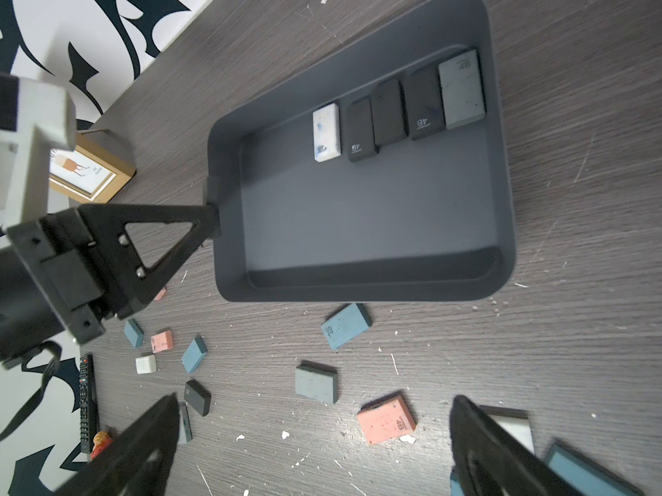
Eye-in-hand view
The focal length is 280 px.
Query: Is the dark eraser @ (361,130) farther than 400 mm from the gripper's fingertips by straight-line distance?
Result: No
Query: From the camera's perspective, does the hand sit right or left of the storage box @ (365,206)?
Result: Left
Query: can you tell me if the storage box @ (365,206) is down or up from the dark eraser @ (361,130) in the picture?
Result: Down
